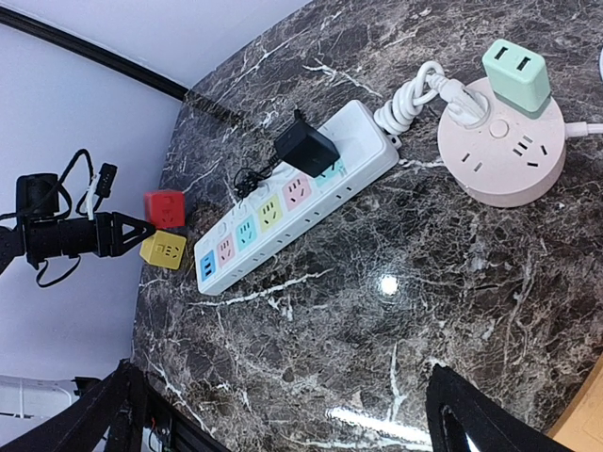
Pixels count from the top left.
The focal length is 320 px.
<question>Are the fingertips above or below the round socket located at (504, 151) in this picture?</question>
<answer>Below</answer>
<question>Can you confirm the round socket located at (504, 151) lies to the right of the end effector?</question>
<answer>Yes</answer>
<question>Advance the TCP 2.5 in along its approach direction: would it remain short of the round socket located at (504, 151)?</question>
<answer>Yes</answer>
